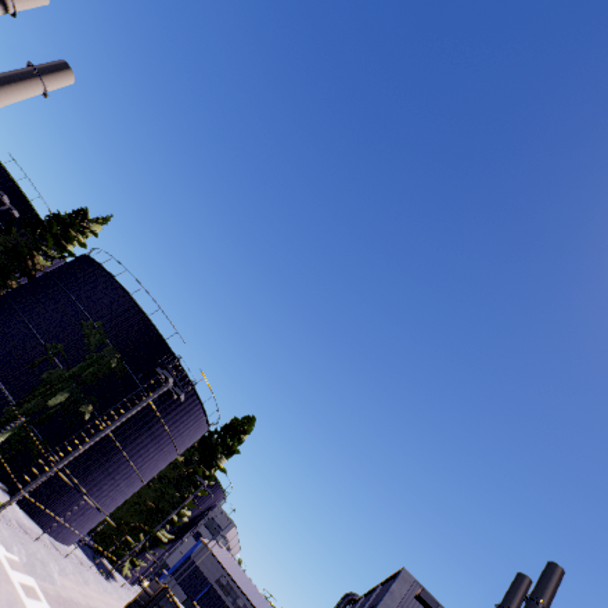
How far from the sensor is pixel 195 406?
112ft

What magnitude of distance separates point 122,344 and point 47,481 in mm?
9178

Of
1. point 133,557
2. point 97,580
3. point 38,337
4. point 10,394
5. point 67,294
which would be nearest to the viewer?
point 10,394

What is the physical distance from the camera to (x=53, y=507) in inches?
1123

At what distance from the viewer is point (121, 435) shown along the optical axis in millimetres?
30377

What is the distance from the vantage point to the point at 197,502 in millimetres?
48902

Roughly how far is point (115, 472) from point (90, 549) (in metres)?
14.2

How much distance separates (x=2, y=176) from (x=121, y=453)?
91.4 feet

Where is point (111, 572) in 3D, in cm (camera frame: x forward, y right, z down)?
(4127, -1737, 2408)

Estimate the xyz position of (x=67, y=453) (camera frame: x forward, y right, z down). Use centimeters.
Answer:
(2838, -1483, 927)

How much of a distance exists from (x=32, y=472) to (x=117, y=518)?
14.8 metres

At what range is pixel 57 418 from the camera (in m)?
28.1

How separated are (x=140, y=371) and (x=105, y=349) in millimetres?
2705

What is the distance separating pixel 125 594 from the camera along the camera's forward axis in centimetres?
4045

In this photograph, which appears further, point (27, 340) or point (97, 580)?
point (97, 580)

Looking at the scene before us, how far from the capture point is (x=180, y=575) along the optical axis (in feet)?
229

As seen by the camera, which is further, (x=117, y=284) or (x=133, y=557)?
(x=133, y=557)

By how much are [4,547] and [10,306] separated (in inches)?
643

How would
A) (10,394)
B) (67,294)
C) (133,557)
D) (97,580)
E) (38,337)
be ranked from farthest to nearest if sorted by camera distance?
(133,557), (97,580), (67,294), (38,337), (10,394)

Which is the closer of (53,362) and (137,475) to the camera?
(53,362)

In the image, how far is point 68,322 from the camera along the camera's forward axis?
30.1m

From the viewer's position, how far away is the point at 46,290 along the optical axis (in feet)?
105

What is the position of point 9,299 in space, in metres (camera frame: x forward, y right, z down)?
(31.56, -20.79, -0.38)
